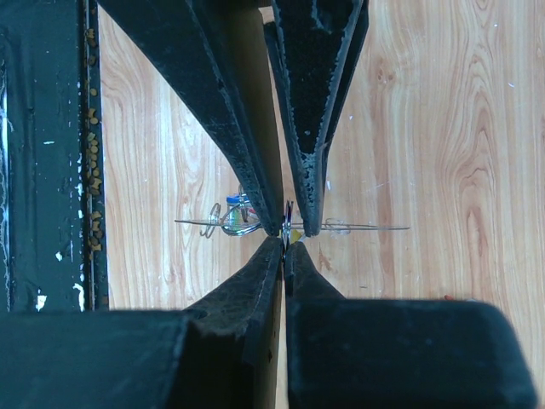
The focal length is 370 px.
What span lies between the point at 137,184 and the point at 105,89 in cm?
9.5

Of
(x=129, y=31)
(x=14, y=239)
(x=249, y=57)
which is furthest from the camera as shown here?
(x=14, y=239)

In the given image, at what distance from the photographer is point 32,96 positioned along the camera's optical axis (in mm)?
349

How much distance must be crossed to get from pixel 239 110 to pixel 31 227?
0.337m

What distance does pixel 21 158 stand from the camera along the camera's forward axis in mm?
348

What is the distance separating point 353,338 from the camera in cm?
3.2

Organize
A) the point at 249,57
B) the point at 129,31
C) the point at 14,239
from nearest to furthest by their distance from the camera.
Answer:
the point at 129,31 < the point at 249,57 < the point at 14,239

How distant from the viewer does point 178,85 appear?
83mm

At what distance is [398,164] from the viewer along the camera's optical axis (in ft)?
1.168

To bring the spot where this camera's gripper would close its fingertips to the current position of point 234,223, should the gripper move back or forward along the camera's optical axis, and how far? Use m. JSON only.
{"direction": "forward", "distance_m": 0.201}

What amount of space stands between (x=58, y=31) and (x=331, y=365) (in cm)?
41.6

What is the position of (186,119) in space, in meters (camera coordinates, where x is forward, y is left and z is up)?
(0.352, 0.080, 0.080)

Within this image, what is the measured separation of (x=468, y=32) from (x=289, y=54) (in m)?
0.376

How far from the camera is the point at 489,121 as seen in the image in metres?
0.358

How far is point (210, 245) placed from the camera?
35.2 cm

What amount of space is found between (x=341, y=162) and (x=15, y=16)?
327 millimetres

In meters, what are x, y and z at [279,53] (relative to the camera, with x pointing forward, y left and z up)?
(0.076, -0.002, 0.032)

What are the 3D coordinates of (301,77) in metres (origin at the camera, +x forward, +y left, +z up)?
(0.079, -0.007, 0.028)

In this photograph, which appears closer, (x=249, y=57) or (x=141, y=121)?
(x=249, y=57)

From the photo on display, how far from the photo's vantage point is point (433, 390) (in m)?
0.029

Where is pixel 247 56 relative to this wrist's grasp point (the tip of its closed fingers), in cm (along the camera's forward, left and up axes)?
(-5.6, 1.2, 5.5)

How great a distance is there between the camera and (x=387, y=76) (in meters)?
0.357

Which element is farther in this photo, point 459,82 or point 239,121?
point 459,82

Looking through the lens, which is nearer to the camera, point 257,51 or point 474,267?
point 257,51

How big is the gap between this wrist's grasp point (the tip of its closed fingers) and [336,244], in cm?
21.4

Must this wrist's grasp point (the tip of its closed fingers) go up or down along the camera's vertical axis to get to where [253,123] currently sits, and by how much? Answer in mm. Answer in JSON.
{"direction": "up", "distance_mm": 38}

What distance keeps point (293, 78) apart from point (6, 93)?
0.369m
